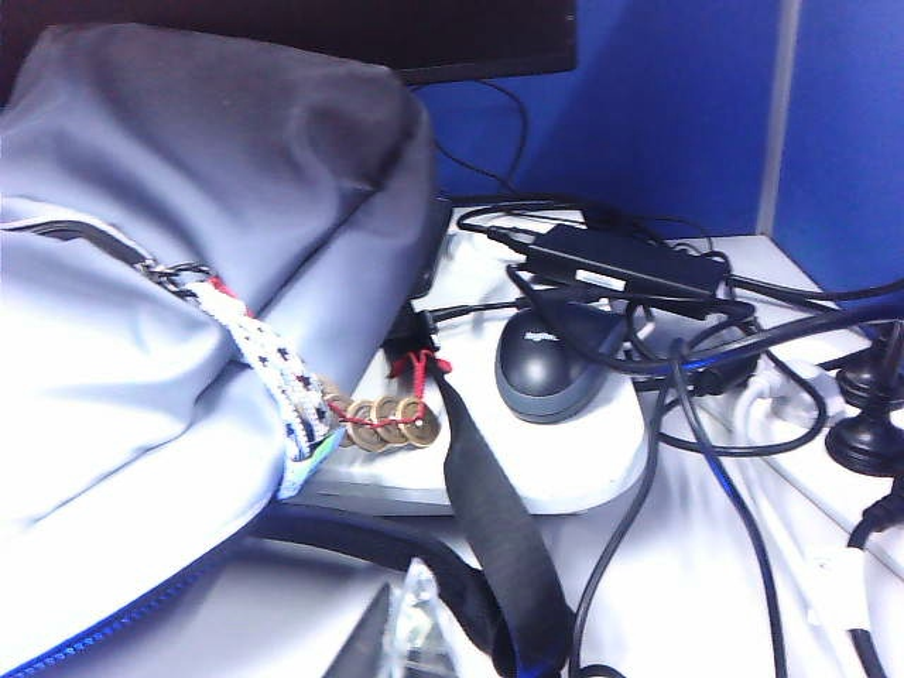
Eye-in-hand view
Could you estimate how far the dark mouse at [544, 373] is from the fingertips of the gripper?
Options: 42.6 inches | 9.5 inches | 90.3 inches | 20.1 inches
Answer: 9.5 inches
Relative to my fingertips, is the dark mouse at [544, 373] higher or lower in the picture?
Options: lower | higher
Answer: higher
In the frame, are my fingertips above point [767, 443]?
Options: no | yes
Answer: no
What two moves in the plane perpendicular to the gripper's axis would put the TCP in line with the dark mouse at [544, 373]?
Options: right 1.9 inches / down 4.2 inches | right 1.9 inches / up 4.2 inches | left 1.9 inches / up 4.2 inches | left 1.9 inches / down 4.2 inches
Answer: right 1.9 inches / down 4.2 inches
